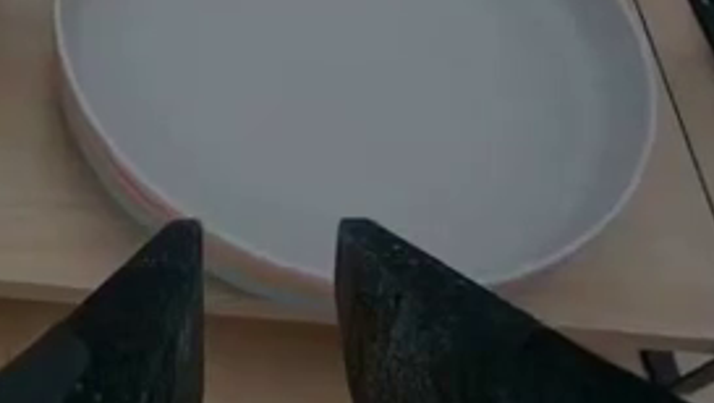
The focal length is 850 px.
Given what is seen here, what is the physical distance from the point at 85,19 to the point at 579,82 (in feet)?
0.546

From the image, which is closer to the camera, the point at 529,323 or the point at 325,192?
the point at 529,323

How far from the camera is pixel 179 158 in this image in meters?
0.252

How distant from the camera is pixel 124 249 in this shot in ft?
0.759

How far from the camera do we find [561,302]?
26.4 cm

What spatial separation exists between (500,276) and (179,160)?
3.82 inches

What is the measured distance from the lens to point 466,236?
268mm

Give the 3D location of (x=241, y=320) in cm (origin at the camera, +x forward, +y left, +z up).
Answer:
(28.9, 3.9, -4.0)

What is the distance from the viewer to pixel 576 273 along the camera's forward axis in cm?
27.2

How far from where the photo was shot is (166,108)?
0.262m

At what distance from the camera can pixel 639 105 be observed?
0.274m

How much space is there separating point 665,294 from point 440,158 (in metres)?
0.077

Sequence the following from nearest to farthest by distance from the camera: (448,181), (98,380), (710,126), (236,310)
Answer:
(98,380) → (236,310) → (448,181) → (710,126)

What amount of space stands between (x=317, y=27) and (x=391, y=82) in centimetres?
3.3

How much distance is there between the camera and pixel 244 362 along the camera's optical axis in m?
0.282

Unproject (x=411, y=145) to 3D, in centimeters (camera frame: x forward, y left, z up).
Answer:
(28.4, -1.7, 1.9)

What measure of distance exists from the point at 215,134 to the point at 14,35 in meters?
0.076

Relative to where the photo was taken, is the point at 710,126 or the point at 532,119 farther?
the point at 710,126

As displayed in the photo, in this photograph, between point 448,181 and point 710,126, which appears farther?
point 710,126

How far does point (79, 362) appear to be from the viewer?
0.067 meters

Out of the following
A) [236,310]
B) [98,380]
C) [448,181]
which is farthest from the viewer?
[448,181]

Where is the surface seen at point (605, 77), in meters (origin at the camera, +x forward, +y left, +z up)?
(0.289, -0.079, 0.041)

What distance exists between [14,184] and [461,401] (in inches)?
7.56
